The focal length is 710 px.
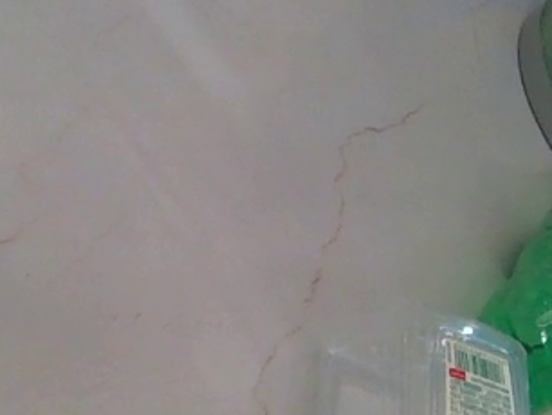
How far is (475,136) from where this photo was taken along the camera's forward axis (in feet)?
1.295

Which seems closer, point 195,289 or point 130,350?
point 130,350

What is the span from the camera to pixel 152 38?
0.310 metres

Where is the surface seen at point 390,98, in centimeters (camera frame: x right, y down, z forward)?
(5.7, -5.5, 37.4)

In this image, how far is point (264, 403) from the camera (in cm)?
25.2

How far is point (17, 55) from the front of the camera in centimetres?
27.0

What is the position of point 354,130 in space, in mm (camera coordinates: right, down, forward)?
(36, -36, 347)

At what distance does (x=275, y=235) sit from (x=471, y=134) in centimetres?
15.4

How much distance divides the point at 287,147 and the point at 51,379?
15.1 cm

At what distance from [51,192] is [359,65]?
0.187m

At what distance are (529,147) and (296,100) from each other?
0.153 m

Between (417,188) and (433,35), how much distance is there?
0.116 meters

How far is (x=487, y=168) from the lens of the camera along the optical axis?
1.266ft

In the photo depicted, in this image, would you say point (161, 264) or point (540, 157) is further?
point (540, 157)

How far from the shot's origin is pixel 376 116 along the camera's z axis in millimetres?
361

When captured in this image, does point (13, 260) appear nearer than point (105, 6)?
Yes

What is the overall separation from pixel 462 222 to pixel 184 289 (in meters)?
0.157

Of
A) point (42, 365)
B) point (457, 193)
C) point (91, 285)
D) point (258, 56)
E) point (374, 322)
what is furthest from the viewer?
point (457, 193)

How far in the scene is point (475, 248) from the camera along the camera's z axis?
1.151 ft

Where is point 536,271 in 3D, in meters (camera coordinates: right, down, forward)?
(0.106, 0.027, 0.305)

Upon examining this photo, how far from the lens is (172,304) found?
0.252 metres

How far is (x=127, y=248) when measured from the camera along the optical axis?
0.254 meters

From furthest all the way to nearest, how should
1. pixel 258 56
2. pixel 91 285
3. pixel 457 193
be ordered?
1. pixel 457 193
2. pixel 258 56
3. pixel 91 285
